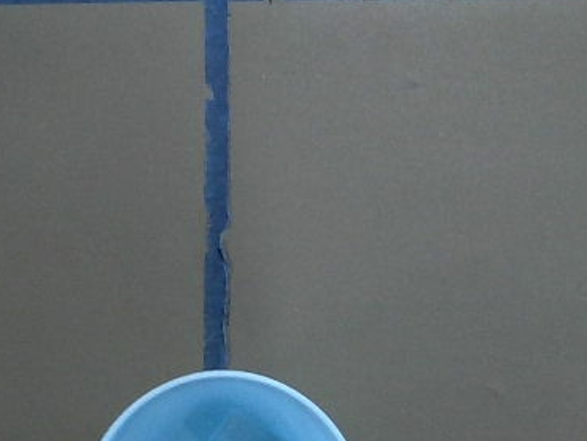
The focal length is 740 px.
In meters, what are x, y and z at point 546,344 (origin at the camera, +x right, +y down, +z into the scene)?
(0.096, 0.048, 0.293)

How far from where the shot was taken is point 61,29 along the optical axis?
0.977 ft

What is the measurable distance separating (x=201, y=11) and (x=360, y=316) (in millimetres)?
139

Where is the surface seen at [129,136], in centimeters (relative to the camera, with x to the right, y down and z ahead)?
(-6.6, -3.4, 29.2)

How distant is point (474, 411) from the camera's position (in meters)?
0.285

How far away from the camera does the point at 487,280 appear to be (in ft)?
0.968

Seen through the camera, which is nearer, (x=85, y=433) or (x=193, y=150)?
(x=85, y=433)

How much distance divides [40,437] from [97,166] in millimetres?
108

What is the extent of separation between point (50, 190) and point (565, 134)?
0.677ft

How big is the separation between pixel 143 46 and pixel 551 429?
0.218 m

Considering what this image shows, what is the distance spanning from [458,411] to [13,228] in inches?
7.35

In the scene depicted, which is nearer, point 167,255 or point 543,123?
point 167,255

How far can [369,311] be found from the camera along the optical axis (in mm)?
289

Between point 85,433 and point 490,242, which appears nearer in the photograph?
point 85,433

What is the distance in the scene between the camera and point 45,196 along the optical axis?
11.21 inches

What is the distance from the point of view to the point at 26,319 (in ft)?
0.904

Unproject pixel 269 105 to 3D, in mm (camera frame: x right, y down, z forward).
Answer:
(-10, -46, 300)

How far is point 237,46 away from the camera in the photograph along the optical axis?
0.995 feet

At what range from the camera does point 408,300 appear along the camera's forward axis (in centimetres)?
29.1

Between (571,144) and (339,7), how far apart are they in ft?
0.354

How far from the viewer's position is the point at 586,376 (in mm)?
292
